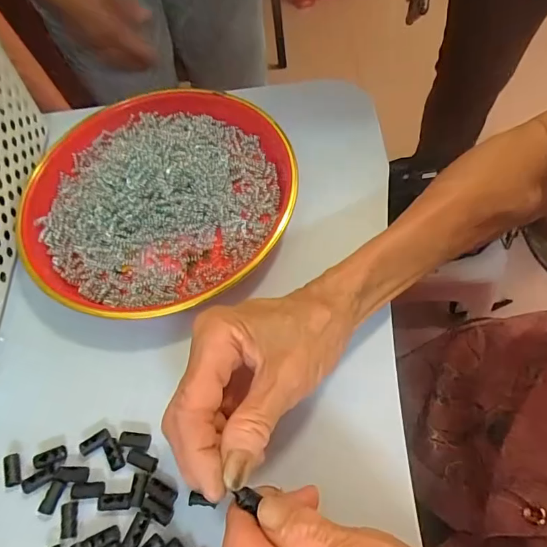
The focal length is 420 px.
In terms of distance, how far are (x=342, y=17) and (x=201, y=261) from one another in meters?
1.093

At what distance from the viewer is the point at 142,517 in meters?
0.242

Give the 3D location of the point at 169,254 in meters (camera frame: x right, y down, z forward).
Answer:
(-0.081, -0.015, 0.328)

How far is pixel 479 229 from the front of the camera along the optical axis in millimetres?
292

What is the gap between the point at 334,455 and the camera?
25.2 cm

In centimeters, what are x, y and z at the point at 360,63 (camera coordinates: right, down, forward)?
(25.4, -61.5, 123.5)

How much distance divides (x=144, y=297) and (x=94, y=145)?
170 mm

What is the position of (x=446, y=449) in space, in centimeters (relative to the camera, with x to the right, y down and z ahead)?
(15.2, 15.5, 37.1)

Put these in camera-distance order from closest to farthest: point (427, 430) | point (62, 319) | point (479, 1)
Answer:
point (62, 319) < point (427, 430) < point (479, 1)

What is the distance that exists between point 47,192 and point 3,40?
197 millimetres

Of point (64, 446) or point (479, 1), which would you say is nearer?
point (64, 446)

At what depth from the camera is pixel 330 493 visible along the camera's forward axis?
240 mm

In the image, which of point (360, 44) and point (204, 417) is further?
point (360, 44)

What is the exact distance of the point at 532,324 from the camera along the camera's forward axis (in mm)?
404

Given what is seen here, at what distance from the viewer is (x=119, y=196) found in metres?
0.329

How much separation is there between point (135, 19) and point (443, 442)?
1.921 ft

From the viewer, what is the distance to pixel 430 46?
113.0 centimetres

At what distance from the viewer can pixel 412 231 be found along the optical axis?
10.58 inches

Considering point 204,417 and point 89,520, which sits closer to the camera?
point 204,417

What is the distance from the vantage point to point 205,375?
8.04 inches

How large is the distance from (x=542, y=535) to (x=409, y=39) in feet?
3.872

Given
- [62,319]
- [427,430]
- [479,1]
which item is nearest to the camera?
[62,319]

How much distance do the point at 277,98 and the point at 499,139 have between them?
0.208m
